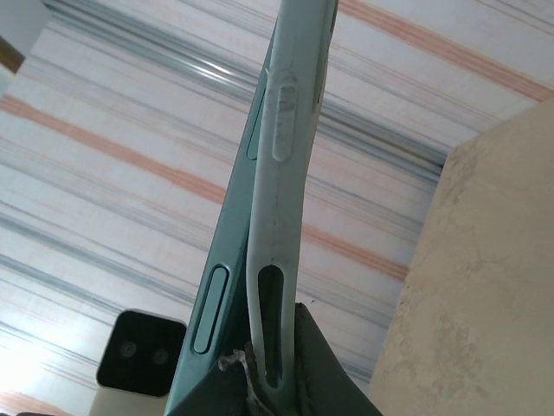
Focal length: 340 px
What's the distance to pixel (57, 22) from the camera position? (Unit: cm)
Estimated at 76.8 cm.
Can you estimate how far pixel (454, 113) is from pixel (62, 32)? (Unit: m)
Estimated: 0.847 m.
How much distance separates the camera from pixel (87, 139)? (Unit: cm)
Somewhere near 73.5 cm.
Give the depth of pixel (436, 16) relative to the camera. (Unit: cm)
Looks like 43.3 cm.
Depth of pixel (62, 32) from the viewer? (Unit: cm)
Pixel (62, 32) sits about 76.5 cm away.
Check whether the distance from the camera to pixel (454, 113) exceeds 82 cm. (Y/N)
N
